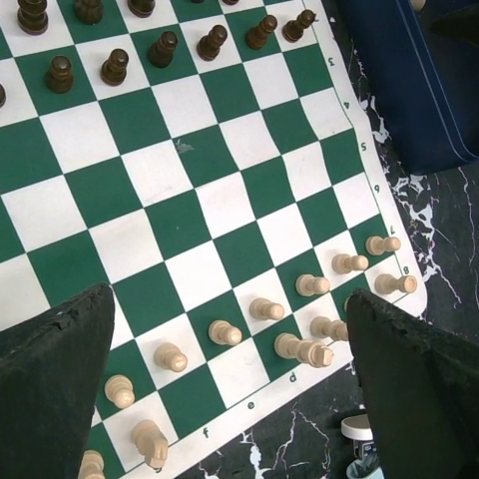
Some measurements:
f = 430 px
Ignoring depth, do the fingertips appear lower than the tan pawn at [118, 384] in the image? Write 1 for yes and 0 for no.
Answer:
0
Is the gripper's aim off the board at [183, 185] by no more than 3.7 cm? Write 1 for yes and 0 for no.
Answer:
0
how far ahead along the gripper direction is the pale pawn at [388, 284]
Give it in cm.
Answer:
~11.4 cm
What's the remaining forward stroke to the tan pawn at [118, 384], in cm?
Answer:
~1.7 cm
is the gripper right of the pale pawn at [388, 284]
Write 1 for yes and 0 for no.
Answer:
0
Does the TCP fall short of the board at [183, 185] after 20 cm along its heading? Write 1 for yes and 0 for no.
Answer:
0
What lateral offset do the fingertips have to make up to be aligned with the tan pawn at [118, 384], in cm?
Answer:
left by 6.7 cm
